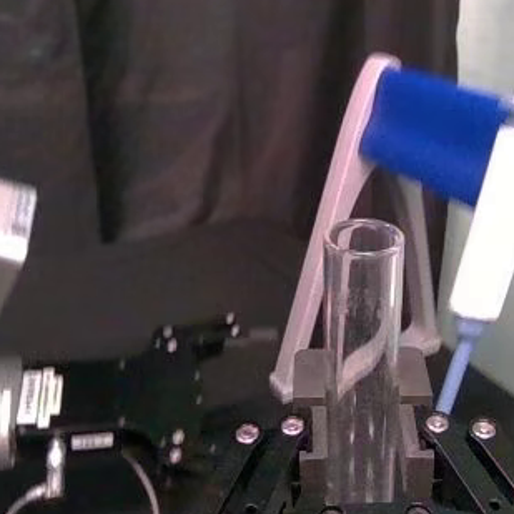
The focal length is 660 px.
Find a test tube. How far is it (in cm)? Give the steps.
Position in the image: (348, 393)
Opposite edges: (328, 362), (396, 362)
Size in pixels = 396 − 328 = 68 px
Real size ≈ 1.5 cm
Distance from the camera = focal length × real size ÷ size in pixels = 660 × 1.5 ÷ 68 = 14.6 cm
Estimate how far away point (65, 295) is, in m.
0.677
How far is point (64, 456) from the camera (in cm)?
33.4
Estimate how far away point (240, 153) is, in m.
0.856
